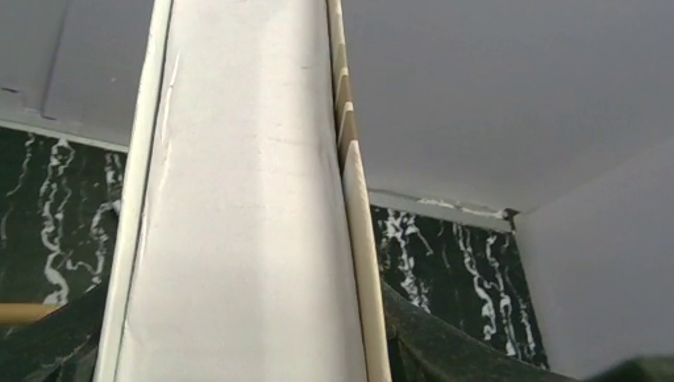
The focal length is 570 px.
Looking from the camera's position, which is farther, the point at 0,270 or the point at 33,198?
the point at 33,198

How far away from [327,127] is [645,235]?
0.85 metres

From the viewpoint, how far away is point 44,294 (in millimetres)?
543

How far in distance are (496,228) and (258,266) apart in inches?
36.47

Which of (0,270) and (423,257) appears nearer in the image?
(0,270)

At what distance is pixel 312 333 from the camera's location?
0.09 m

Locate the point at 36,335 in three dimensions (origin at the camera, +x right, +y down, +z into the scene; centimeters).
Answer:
(-4.6, 2.2, 8.2)

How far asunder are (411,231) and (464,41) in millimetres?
319

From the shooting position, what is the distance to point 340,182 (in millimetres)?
108

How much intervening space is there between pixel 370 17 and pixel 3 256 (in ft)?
1.47

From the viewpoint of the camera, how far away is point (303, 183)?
106 millimetres

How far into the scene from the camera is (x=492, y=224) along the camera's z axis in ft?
3.22

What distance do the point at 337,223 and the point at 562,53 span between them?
650 mm

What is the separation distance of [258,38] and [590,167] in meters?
0.88

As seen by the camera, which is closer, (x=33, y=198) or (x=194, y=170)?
(x=194, y=170)

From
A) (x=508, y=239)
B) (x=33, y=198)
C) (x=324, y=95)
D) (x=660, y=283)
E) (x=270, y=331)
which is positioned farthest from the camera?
(x=508, y=239)

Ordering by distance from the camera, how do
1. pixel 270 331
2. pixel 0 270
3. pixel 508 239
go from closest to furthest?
pixel 270 331 → pixel 0 270 → pixel 508 239

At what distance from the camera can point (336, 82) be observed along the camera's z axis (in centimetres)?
12.2

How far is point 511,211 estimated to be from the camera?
1014 mm

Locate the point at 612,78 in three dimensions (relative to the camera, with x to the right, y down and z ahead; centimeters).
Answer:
(32.7, -13.5, 73.0)

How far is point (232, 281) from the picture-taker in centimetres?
9.3

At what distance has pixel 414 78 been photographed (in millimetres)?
680

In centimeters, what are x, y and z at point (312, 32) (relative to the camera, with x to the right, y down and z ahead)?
(-0.6, -3.6, 13.1)
